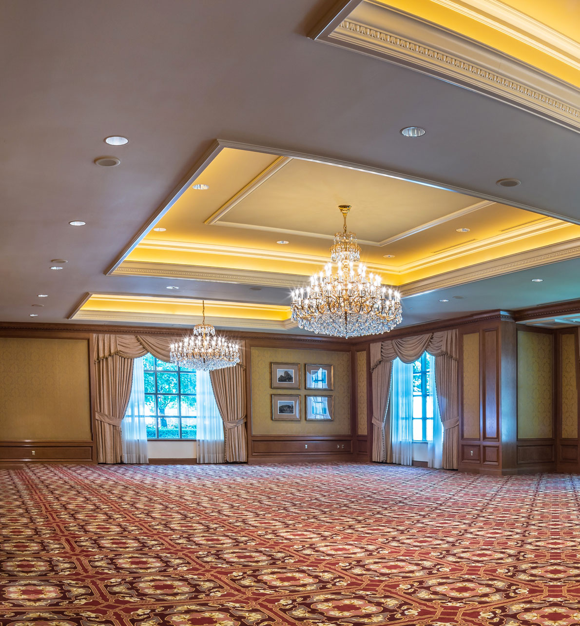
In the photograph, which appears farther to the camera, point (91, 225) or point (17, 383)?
point (17, 383)

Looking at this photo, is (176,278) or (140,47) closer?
(140,47)

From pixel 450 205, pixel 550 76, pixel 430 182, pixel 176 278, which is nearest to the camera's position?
pixel 550 76

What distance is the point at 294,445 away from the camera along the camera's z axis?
15.0 meters

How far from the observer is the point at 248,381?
14766 mm

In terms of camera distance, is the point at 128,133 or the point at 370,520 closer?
the point at 128,133

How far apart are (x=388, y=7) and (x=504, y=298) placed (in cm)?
790

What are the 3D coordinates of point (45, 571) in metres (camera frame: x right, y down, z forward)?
(-1.63, 1.72, 4.32)

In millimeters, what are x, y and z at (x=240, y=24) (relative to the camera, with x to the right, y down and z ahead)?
(-240, -1397, 3145)

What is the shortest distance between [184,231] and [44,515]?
3991 millimetres

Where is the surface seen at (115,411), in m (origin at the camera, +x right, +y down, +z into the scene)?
(-3.67, 2.08, 13.66)

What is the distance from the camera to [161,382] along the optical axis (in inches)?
569

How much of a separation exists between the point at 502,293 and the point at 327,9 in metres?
7.84

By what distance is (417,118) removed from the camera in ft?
13.5

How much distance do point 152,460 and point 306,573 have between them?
1038cm

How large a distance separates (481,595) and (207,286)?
6.95 meters

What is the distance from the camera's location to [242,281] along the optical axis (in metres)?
9.72

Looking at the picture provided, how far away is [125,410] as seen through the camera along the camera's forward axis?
1376cm

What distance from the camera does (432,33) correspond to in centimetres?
348

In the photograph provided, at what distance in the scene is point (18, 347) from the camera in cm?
1333

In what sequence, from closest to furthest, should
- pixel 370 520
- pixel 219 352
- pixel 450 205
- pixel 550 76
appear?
pixel 550 76 < pixel 370 520 < pixel 450 205 < pixel 219 352

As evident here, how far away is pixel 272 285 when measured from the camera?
9922mm

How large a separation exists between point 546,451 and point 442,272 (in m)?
4.64
